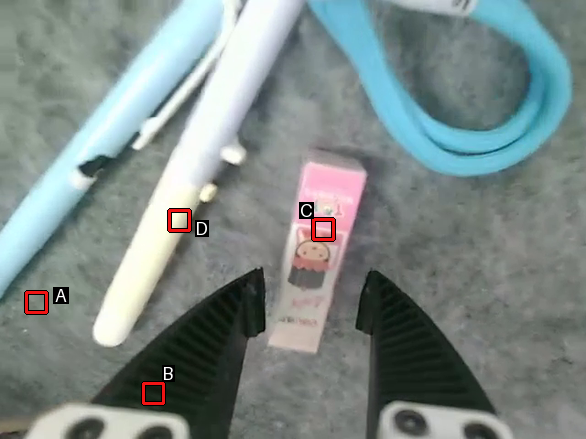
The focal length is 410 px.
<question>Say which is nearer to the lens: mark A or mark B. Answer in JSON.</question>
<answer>{"value": "mark B"}</answer>
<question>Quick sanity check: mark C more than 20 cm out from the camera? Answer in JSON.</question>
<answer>{"value": false}</answer>
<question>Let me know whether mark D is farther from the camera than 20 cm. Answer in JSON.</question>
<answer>{"value": false}</answer>
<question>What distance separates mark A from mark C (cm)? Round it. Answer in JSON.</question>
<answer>{"value_cm": 10}</answer>
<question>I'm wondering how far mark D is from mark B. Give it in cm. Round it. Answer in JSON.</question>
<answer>{"value_cm": 5}</answer>
